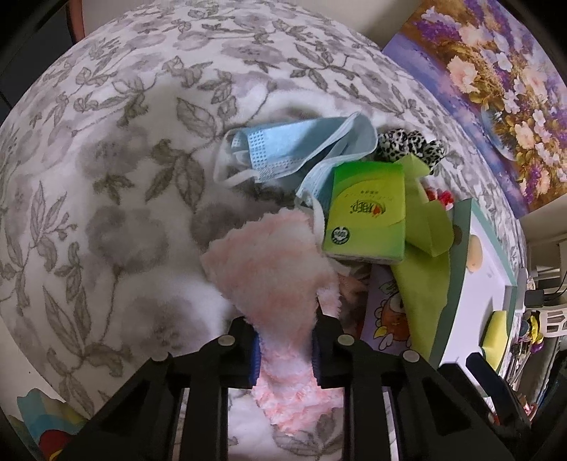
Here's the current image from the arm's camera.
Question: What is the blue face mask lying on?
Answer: The blue face mask is lying on the surface with a grey floral pattern.

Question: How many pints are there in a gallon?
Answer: Eight pints

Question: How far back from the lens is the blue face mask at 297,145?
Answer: Roughly 0.13m.

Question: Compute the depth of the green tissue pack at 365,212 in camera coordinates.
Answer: Roughly 0.12m.

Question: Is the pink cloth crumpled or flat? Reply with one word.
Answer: Crumpled

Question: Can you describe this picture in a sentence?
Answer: A black gripper is over a pale pink cloth on a floral-patterned surface, with a blue face mask, a green packet and other small items nearby.

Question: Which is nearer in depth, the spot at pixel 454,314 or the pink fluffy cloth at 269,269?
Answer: The pink fluffy cloth at 269,269.

